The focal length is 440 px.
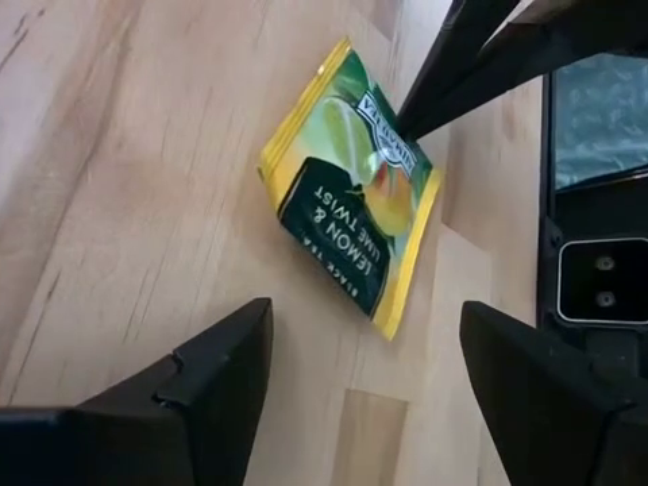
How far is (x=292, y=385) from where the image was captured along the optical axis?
0.357 ft

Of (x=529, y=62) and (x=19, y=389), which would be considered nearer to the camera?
(x=19, y=389)

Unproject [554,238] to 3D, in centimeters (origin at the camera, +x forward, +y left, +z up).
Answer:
(23.5, -12.6, 0.3)

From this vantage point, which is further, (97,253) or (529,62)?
(529,62)

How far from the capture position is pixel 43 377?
0.07m

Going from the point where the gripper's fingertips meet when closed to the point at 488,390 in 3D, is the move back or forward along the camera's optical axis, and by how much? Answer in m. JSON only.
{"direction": "back", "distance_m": 0.018}

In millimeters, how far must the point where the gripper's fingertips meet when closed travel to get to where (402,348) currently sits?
36

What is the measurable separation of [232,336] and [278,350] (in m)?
0.03

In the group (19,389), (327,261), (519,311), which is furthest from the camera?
(519,311)

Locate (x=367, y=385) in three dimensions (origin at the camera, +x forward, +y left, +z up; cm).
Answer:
(12.7, -1.3, -4.2)

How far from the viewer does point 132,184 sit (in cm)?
8.7

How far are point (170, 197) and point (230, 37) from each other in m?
0.04

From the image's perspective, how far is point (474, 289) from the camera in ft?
0.57

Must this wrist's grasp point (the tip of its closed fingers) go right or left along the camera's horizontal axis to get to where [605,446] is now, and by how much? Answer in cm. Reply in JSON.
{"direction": "right", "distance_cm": 2.5}

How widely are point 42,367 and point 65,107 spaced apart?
4.6cm

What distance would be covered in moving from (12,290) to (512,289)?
18.9 cm

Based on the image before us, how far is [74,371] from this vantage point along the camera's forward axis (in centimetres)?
7.8

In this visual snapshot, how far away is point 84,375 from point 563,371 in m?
0.08

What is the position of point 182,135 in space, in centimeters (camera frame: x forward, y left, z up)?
(9.5, 3.0, 2.3)

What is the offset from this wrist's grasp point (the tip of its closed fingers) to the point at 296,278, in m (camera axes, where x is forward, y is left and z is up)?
(0.004, 0.020, 0.011)

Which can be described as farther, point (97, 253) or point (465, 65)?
point (465, 65)

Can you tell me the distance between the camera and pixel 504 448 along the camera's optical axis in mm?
85

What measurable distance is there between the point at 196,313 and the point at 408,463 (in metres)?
0.09

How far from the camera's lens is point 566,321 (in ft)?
0.70

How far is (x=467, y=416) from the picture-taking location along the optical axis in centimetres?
16.2

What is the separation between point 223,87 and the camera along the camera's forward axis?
10.3 centimetres

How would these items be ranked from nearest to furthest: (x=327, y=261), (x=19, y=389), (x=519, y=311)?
(x=19, y=389)
(x=327, y=261)
(x=519, y=311)
